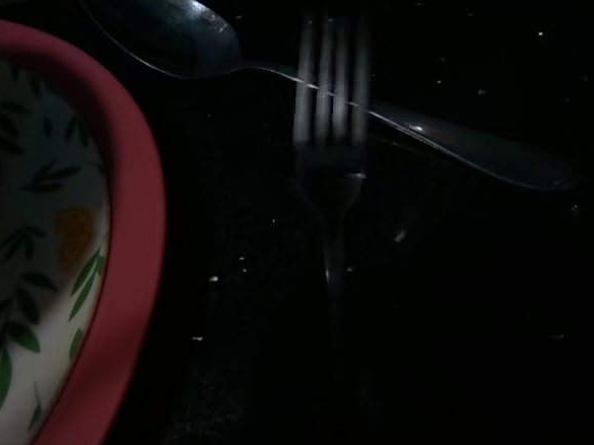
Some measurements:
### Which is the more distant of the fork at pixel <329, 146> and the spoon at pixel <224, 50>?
My answer is the spoon.

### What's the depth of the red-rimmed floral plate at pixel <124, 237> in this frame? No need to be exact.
11 centimetres or so.

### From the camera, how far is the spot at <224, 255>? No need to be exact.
Maybe 12 centimetres.

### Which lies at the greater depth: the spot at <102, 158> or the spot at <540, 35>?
The farther one is the spot at <540, 35>.

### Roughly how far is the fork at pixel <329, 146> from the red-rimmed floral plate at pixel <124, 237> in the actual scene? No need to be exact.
The distance is about 7 centimetres.

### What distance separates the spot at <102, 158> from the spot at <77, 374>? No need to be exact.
The distance is about 6 centimetres.

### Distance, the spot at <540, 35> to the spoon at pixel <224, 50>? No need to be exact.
Close to 14 centimetres.

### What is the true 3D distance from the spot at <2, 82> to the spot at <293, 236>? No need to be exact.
That's roughly 12 centimetres.

